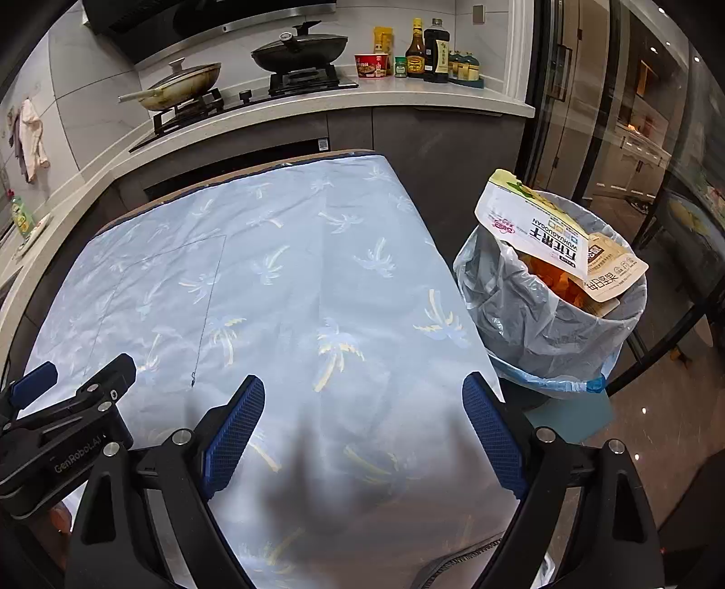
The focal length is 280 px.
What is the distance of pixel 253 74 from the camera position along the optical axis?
82.2 centimetres

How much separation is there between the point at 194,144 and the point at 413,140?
2.014 ft

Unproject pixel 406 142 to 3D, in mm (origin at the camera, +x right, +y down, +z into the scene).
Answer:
(119, -460, 699)

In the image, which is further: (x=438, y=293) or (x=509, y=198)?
(x=509, y=198)

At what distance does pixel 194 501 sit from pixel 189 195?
511 mm

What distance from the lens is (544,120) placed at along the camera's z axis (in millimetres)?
624

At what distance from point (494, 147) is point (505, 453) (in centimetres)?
93.3

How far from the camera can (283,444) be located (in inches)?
6.40

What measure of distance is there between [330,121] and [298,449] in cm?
73.4

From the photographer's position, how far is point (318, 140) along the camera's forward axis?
2.154ft

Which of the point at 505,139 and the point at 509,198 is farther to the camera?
the point at 505,139

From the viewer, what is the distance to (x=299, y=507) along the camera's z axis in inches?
5.35

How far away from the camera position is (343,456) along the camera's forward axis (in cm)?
15.7

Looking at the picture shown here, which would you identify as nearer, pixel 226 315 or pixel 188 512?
pixel 188 512

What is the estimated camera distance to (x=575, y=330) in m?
0.212

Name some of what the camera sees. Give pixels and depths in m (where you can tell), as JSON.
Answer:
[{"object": "trash bin", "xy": [550, 317], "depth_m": 0.219}, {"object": "beige packet", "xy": [614, 274]}]

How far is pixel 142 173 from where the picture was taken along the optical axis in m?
0.567

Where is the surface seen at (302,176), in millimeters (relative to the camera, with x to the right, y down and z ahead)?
(-93, -195, 387)
